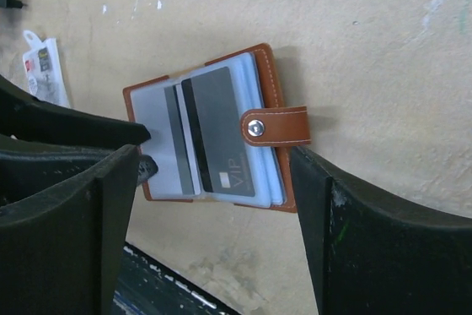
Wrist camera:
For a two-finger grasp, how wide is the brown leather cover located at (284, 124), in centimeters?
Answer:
2.2 centimeters
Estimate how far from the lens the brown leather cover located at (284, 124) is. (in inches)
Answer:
7.1 inches
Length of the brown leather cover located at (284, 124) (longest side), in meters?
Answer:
0.037 meters
